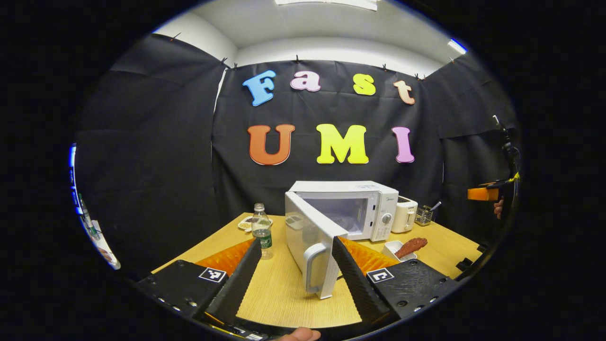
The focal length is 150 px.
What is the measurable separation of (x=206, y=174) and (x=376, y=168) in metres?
1.13

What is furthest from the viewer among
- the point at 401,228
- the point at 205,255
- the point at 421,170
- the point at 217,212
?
the point at 217,212

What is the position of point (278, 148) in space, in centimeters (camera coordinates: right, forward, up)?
(-14.1, 92.6, 17.0)

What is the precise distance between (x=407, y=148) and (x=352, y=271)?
106.0 cm

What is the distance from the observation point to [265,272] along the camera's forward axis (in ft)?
1.11

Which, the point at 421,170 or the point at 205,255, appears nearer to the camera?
the point at 205,255

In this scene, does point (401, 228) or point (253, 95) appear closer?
point (401, 228)

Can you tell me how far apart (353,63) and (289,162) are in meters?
1.07

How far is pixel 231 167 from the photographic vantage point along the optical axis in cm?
94.0

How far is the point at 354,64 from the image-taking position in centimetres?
87.0

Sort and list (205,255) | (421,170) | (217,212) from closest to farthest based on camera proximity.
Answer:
(205,255), (421,170), (217,212)

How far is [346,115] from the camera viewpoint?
35.09 inches

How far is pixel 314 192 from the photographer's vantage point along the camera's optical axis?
48.5 cm

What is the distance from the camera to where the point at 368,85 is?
2.848 ft

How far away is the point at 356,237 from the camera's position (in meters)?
0.51

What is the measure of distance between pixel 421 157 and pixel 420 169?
0.10 metres

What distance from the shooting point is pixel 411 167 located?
0.84m

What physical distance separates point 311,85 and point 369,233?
105.4 cm

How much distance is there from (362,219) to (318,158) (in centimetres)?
51.2

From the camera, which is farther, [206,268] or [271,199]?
[271,199]

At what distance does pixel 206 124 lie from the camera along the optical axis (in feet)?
2.91

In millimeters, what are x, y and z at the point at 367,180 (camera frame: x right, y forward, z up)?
(414, 878, -55)

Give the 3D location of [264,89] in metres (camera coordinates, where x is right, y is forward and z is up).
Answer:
(-0.261, 0.917, 0.681)
